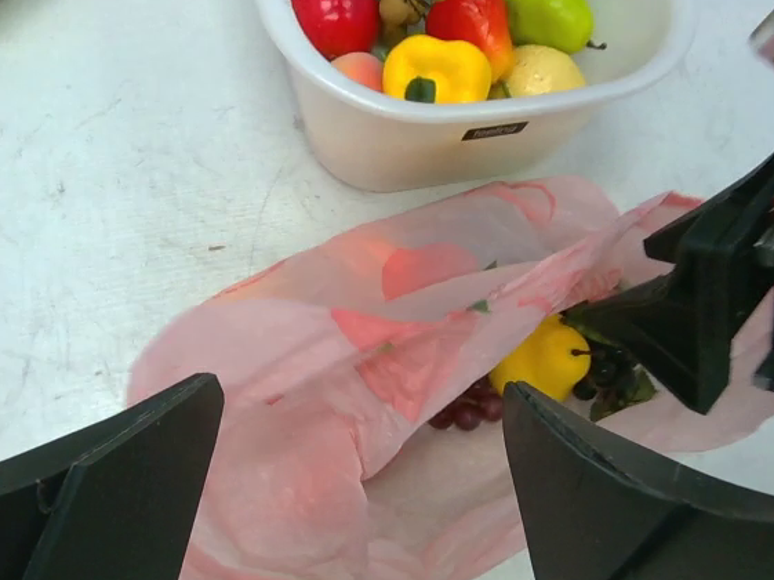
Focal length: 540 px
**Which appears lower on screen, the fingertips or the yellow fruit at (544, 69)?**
the fingertips

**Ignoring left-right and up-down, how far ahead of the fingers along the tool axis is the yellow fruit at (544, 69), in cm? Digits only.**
33.2

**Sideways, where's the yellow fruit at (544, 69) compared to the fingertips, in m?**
right: 0.126

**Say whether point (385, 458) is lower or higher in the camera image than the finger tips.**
lower

